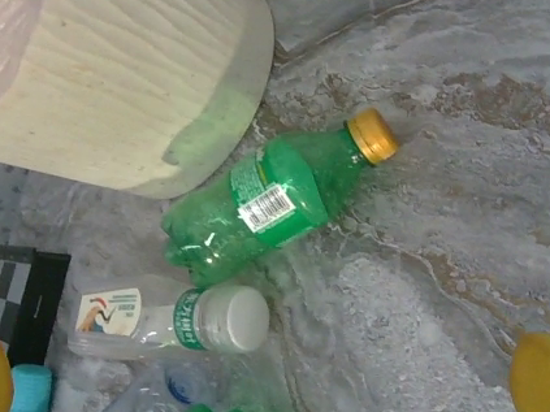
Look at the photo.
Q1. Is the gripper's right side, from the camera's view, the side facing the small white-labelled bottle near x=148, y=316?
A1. no

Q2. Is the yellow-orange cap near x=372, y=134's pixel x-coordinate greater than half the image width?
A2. yes

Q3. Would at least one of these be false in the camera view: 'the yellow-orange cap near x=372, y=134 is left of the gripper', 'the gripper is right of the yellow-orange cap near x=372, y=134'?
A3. yes

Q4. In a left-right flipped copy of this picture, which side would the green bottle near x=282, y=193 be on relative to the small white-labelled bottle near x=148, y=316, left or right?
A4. left

